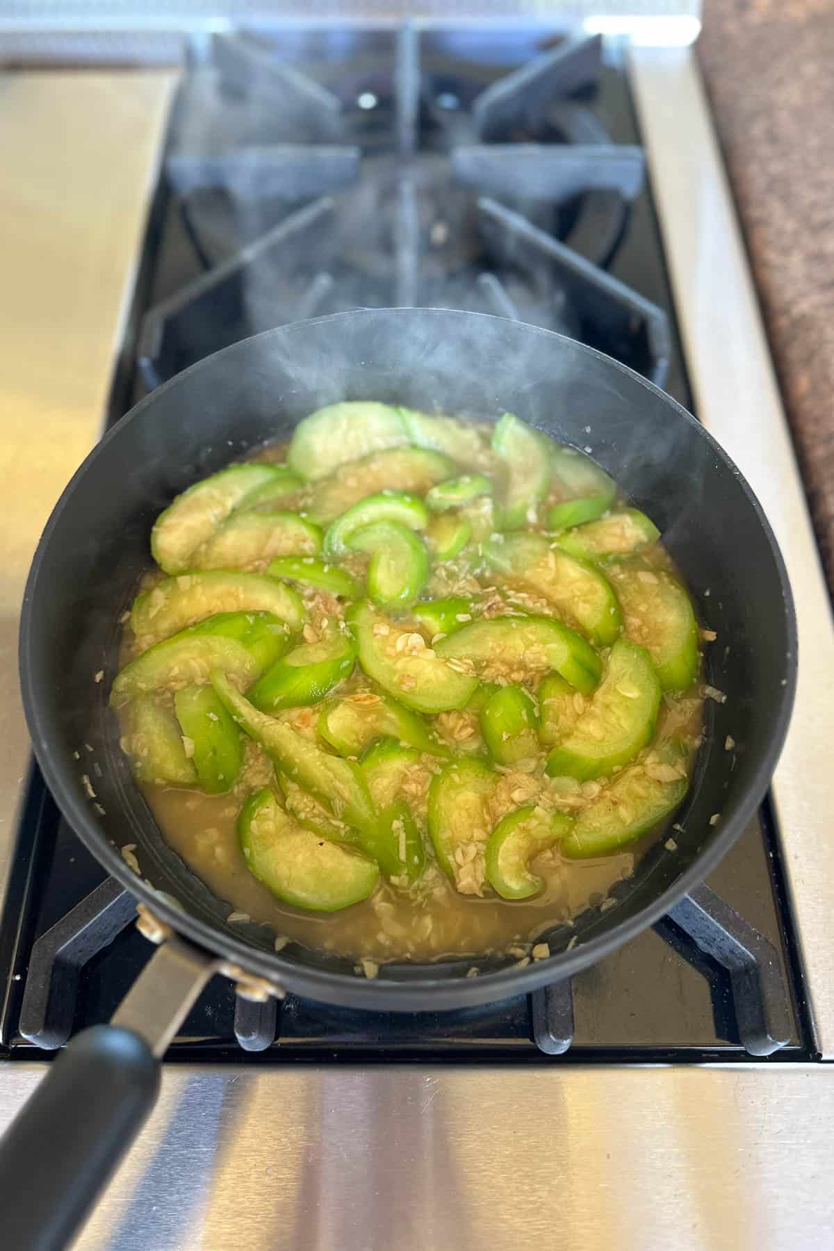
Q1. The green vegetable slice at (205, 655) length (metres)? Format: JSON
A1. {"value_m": 0.080}

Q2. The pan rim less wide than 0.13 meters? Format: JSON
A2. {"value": false}

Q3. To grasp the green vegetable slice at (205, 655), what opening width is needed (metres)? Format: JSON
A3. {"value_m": 0.025}

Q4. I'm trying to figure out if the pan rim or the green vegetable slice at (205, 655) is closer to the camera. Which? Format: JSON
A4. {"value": "pan rim"}

